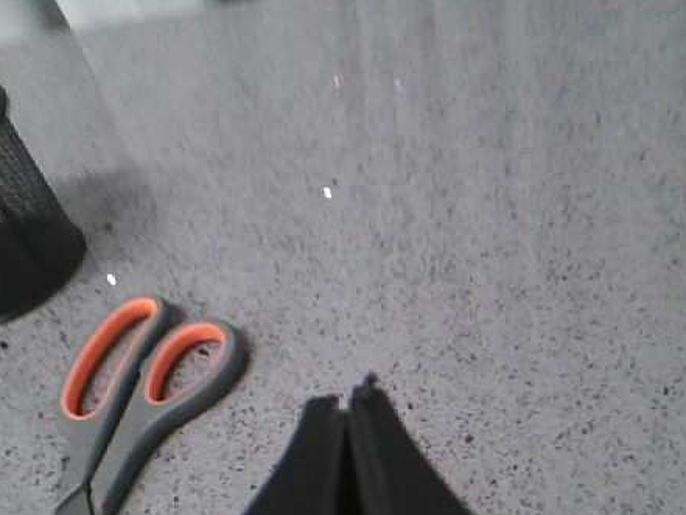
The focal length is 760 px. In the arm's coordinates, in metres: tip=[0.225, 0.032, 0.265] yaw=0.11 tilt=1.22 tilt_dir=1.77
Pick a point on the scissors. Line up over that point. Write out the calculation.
Scissors: at (114, 437)
Where the gripper would land: below the picture
Error right in the picture ≈ -0.128 m
Error up in the picture ≈ 0.114 m
Picture right, in the arm's axes = (cos(yaw), sin(yaw)) = (cos(0.11), sin(0.11)) = (0.994, 0.110)
Picture up, in the arm's axes = (-sin(yaw), cos(yaw)) = (-0.110, 0.994)
Move = error right × picture right + error up × picture up = -0.128 × (0.994, 0.110) + 0.114 × (-0.110, 0.994) = (-0.140, 0.099) m
New position = tip + move = (0.225, 0.032) + (-0.140, 0.099) = (0.085, 0.131) m
Length of the move = √((-0.140)² + 0.099²) = 0.171 m
Already lined up (within 0.02 m)? 0.171 ≥ 0.02, so no
